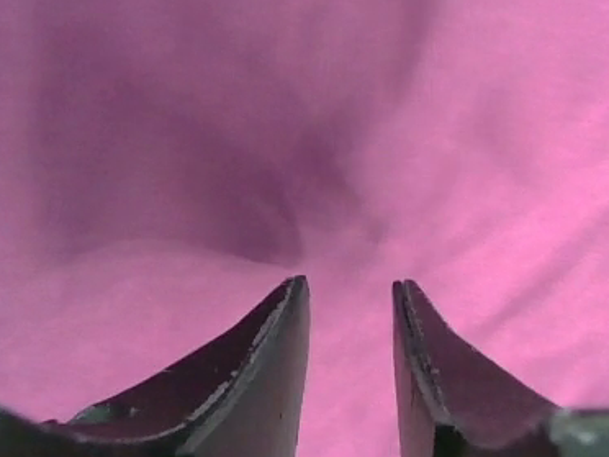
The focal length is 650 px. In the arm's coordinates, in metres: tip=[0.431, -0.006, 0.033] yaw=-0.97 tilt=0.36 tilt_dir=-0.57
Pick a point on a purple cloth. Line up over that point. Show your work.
Purple cloth: at (562, 71)
Going straight down, the gripper lands at: (331, 237)
Offset right in the image ≈ 0.055 m
Offset up in the image ≈ 0.038 m
Image right, in the arm's axes = (cos(yaw), sin(yaw)) = (cos(-0.97), sin(-0.97)) = (0.565, -0.825)
Image up, in the arm's axes = (-sin(yaw), cos(yaw)) = (0.825, 0.565)
Move = offset right × image right + offset up × image up = 0.055 × (0.565, -0.825) + 0.038 × (0.825, 0.565) = (0.062, -0.024) m
Target = tip + move = (0.431, -0.006) + (0.062, -0.024) = (0.493, -0.030) m
Distance to move = √(0.062² + (-0.024)²) = 0.066 m
Lined up before the move (within 0.02 m)? 0.066 ≥ 0.02, so no
